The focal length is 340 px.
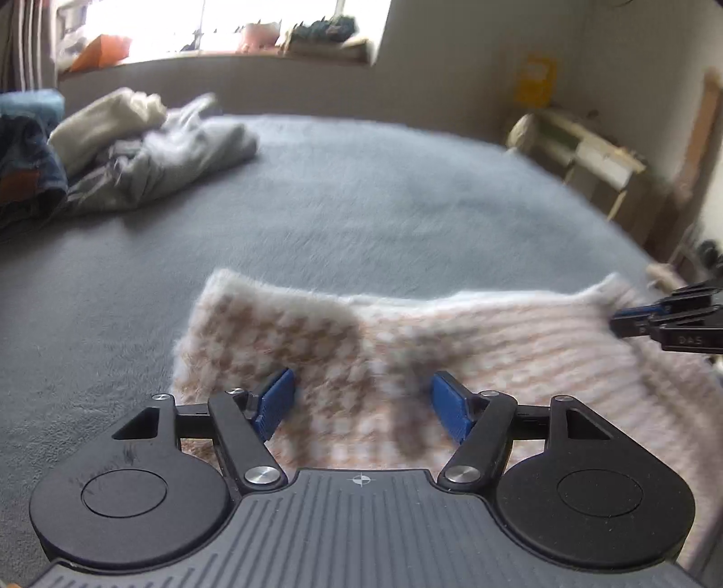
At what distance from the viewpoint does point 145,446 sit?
6.5 cm

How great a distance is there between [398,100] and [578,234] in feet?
3.738

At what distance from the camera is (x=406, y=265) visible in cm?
32.0

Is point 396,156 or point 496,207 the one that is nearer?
point 496,207

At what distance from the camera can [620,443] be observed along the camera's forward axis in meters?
0.061

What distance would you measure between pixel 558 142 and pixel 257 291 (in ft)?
5.096

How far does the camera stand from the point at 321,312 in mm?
176

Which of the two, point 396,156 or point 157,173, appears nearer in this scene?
point 157,173

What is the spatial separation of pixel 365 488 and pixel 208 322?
0.132 metres

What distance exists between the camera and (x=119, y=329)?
0.192 metres

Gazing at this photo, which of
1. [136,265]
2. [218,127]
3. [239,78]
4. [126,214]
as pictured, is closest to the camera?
[136,265]

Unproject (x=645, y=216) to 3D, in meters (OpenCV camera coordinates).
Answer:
(1.260, -0.364, 1.084)

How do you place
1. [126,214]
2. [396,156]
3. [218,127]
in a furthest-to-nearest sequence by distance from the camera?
[396,156], [218,127], [126,214]

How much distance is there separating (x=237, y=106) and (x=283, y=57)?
27.8 cm

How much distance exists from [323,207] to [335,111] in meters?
1.162

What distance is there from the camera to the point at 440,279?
31.6cm

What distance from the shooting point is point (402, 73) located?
125.1cm

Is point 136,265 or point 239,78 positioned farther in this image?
point 239,78

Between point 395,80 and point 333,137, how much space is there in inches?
37.00

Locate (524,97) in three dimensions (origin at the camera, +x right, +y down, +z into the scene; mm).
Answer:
(788, -980, 1302)

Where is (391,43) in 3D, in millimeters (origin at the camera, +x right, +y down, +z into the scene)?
(119, -1087, 1147)

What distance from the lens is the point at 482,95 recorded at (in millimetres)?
1366

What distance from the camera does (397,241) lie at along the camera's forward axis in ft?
1.151
